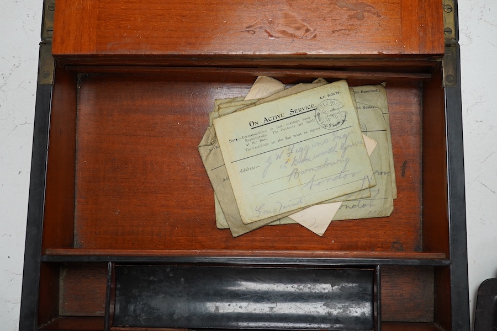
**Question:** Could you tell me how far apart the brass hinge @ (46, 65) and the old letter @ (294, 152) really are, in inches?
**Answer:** 8.6 inches.

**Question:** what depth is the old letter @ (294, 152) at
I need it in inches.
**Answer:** 22.3 inches.

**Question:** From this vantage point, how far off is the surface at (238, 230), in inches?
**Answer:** 22.4 inches.

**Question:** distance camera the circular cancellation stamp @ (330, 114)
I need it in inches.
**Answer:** 22.4 inches.

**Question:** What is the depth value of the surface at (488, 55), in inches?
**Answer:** 24.1 inches.

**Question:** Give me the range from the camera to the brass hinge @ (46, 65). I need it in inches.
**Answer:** 21.5 inches.

